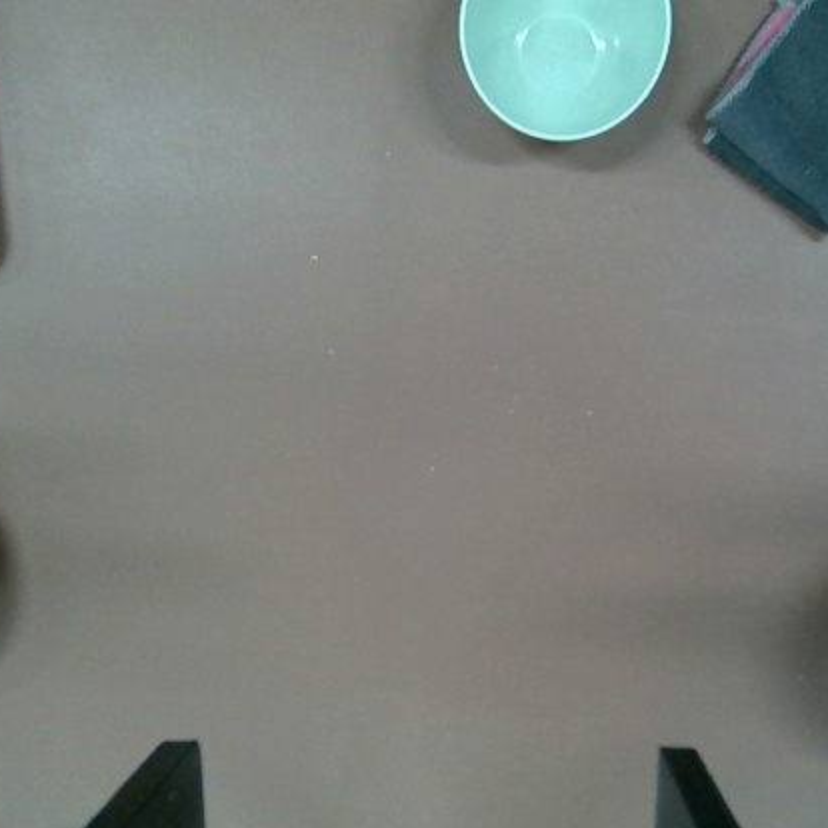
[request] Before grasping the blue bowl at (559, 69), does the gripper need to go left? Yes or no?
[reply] no
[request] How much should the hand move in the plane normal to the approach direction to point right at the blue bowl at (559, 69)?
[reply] Go 6 centimeters right and 28 centimeters up.
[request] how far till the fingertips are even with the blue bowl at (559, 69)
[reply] Roughly 34 centimeters ahead of the tips.
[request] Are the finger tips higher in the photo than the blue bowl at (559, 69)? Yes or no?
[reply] No.
